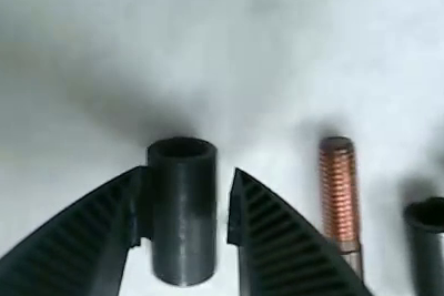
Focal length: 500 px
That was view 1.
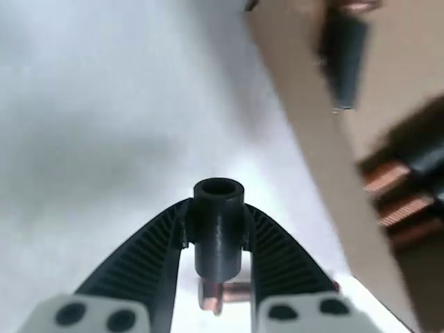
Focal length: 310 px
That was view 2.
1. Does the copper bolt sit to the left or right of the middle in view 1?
right
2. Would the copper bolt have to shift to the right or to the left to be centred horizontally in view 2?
left
